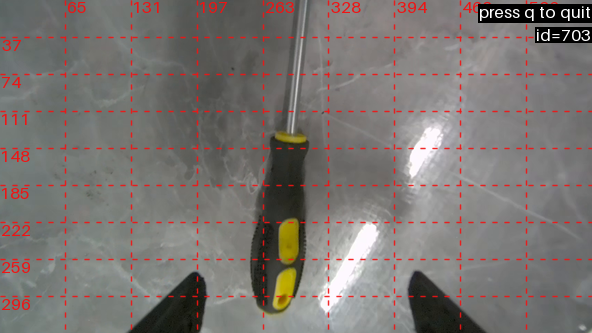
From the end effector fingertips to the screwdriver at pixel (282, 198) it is 3 cm.
